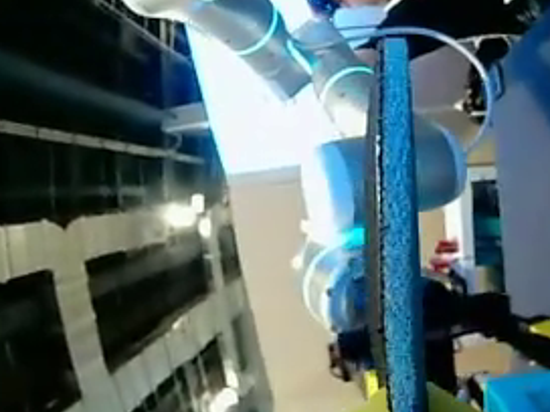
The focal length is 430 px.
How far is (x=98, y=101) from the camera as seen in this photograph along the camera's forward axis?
16.159 ft

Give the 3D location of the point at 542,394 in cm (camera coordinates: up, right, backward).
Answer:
(-31.1, 40.9, -53.7)

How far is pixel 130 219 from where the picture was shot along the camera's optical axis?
17.523 ft

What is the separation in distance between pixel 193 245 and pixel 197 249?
111 millimetres

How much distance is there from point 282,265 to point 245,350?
455.9 cm

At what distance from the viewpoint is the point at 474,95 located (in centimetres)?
146.1

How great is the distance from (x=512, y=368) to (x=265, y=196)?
5.724 feet

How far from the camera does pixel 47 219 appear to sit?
4.099 meters

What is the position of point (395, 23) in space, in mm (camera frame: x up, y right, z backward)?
(632, 375, -1330)

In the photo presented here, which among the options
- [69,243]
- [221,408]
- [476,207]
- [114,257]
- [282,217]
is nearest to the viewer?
[476,207]

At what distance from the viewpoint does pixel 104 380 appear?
14.259ft

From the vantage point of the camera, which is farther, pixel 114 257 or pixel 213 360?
pixel 213 360

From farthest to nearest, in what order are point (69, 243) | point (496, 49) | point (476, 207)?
1. point (69, 243)
2. point (476, 207)
3. point (496, 49)

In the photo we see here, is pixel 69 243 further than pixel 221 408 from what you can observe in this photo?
No

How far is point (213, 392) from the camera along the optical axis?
6222 millimetres

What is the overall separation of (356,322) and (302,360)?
240.3 cm

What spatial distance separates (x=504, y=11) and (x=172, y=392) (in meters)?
5.715

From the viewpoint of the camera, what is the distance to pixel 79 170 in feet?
15.164

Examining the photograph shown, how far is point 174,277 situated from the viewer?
5.953 m

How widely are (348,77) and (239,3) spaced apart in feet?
0.554

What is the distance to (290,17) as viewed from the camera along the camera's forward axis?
1.695 metres

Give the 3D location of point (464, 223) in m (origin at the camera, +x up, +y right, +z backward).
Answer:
(-0.071, 0.789, -1.669)

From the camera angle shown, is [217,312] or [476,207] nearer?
[476,207]
